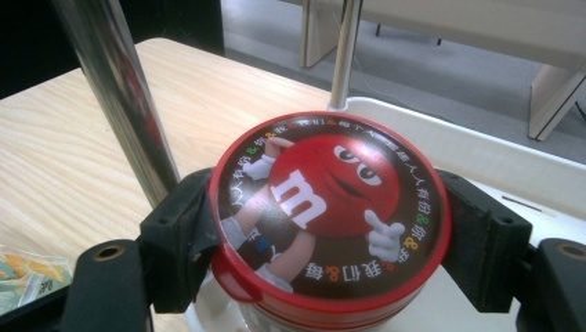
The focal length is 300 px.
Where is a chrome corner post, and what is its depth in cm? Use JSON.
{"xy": [91, 17], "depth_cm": 5.9}
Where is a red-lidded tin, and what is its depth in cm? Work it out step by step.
Pixel: (328, 197)
Edges: (219, 221), (449, 221)
Apparent size = 449 - 219 = 230 px
Physical size ≈ 6.0 cm
Distance = focal length × physical size / apparent size = 300 × 6.0 / 230 = 7.8 cm
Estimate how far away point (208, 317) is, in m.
0.18
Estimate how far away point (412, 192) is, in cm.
8.3
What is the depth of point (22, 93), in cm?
37.3
